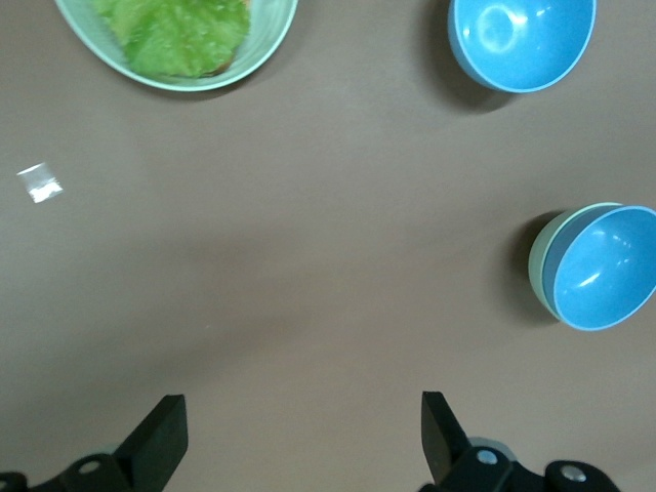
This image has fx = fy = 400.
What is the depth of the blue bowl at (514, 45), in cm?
35.8
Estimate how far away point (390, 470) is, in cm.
48.0
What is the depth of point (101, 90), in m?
0.353
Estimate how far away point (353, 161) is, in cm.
40.1
